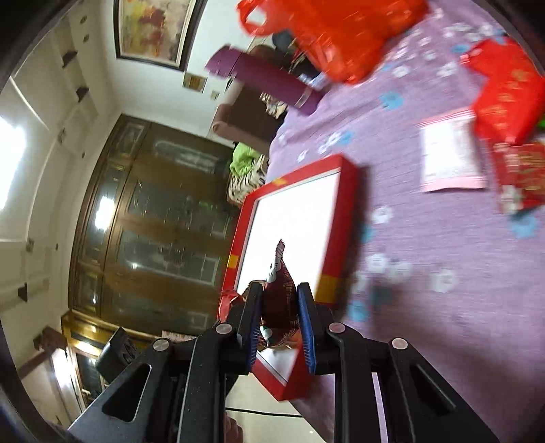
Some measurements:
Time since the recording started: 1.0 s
Looking at this photo, what's the depth of the spot at pixel (x=142, y=103)? In mm, please. Just the number.
2186
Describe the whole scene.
A gripper holds a dark red packet over an open box with red sides and a white inside, beside a table with a purple flowered cloth. More packets and a red-orange plastic bag lie on the table. The view is tilted, with a large dark door with glass panels and a framed picture on the wall in the background.
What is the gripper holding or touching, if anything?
A dark red, shiny packet
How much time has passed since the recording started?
1.0 s
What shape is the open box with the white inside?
Rectangular
Report the point-to-point distance between the dark red flowered snack packet seen at (x=278, y=293) and the pink-white packet seen at (x=450, y=157). In mm, please. Just the number.
153
